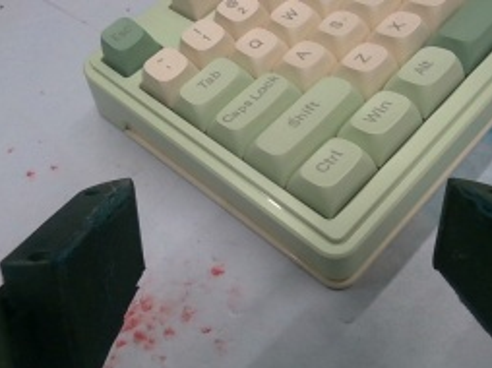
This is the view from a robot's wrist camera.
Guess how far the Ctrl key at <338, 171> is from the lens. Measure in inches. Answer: about 4.8 in
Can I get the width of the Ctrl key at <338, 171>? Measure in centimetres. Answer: about 2.2 cm
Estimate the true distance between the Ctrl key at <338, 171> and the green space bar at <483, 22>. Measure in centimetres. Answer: about 7.7 cm
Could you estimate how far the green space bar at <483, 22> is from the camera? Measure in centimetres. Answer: about 14.0 cm
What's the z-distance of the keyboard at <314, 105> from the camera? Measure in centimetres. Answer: about 13.5 cm
